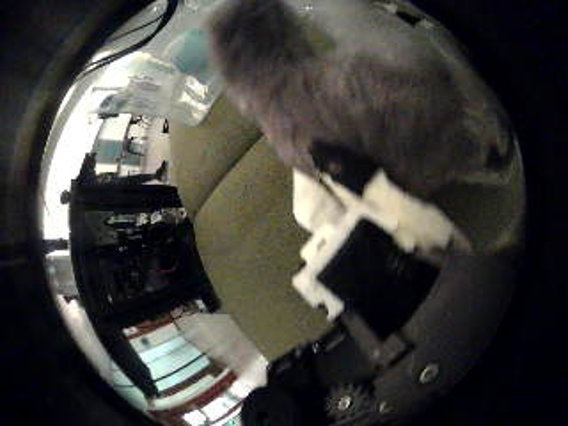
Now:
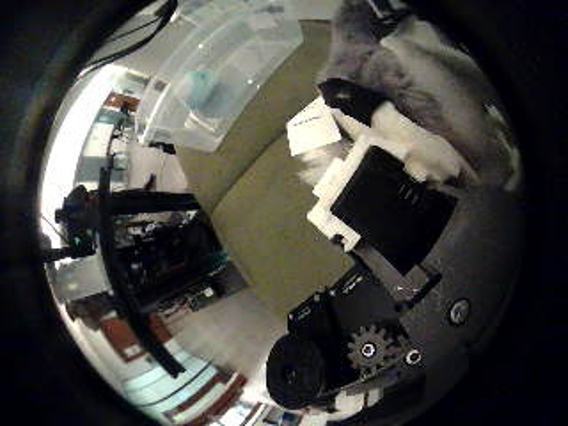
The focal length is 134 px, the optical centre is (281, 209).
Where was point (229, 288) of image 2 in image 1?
[222, 305]
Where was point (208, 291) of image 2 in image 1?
[200, 304]
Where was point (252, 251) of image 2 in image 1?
[243, 299]
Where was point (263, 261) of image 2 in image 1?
[259, 319]
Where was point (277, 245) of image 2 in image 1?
[288, 309]
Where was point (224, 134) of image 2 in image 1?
[216, 93]
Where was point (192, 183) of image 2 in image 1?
[176, 171]
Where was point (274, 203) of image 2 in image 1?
[291, 228]
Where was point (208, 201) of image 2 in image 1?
[189, 200]
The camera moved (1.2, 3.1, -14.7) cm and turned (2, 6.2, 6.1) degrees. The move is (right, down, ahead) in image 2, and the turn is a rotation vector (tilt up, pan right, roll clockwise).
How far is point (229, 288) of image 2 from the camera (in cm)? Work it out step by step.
In image 1: (222, 305)
Lens distortion: too large to triangulate
Depth: about 47.9 cm
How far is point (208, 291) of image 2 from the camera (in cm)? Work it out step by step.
In image 1: (200, 304)
Lens distortion: too large to triangulate
Depth: about 49.9 cm
